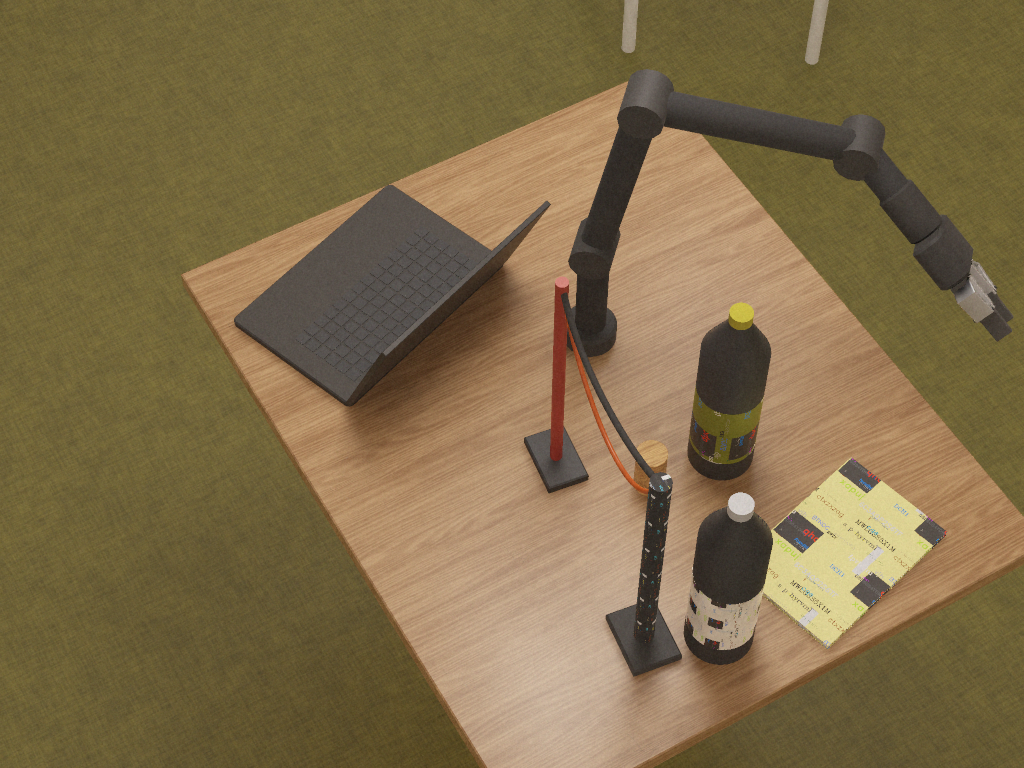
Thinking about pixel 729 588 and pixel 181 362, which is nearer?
pixel 729 588

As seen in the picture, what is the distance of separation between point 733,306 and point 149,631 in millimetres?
1429

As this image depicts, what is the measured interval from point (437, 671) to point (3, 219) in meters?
1.839

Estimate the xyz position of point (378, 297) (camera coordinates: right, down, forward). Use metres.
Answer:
(-0.187, -0.121, 2.880)

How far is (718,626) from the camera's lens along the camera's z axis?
248.6cm

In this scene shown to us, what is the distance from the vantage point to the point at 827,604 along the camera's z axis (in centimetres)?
260.5

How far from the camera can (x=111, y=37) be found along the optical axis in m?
4.296

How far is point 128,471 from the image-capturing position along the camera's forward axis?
12.071 feet

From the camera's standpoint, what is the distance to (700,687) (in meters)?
2.548

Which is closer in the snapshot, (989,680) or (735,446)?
(735,446)

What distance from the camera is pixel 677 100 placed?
2.446 m

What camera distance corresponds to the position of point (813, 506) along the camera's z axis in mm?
2688

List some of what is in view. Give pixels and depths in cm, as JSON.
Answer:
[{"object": "laptop", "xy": [373, 292], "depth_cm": 288.5}, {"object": "bottle", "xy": [727, 582], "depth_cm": 239.8}]

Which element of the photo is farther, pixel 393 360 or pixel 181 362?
pixel 181 362

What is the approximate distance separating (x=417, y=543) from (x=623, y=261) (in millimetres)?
544

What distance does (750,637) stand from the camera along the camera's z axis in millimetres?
2541

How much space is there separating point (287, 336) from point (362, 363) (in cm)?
11.5

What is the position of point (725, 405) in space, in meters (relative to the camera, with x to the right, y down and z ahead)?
(0.268, 0.027, 2.580)
